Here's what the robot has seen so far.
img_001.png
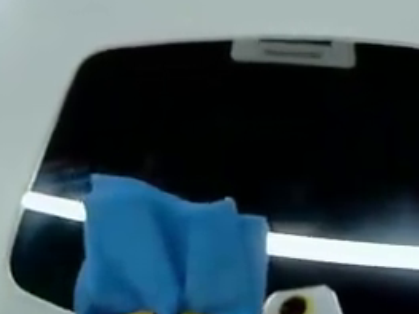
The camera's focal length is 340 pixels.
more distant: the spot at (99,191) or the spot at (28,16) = The spot at (28,16).
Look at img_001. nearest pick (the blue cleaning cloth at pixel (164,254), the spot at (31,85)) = The blue cleaning cloth at pixel (164,254).
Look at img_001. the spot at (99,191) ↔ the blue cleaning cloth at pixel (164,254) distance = 3.9 centimeters.
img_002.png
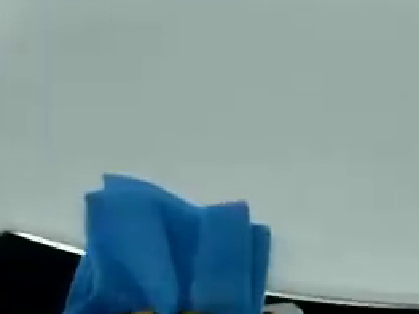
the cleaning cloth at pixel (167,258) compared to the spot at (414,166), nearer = The cleaning cloth at pixel (167,258).
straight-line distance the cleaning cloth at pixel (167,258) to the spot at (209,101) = 9.4 centimeters.
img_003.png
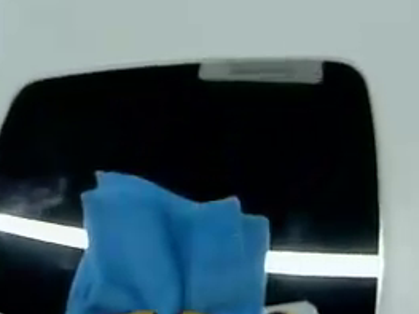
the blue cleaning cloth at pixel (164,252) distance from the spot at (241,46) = 13.4 centimeters.
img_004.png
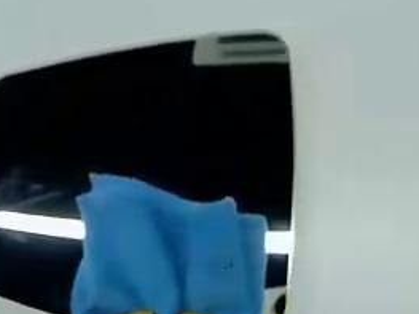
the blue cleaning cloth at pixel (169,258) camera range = 11.5 centimeters.
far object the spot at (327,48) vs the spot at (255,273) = The spot at (327,48).
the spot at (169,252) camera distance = 11.7 centimeters.
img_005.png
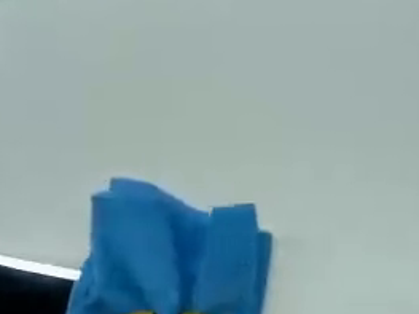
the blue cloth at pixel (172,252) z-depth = 11.7 centimeters.
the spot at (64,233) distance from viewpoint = 16.0 centimeters.
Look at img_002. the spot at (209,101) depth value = 18.1 centimeters.
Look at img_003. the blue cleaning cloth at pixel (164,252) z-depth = 11.6 centimeters.
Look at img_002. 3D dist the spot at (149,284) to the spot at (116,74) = 14.0 centimeters.
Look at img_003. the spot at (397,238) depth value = 13.0 centimeters.
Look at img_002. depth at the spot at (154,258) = 11.5 centimeters.
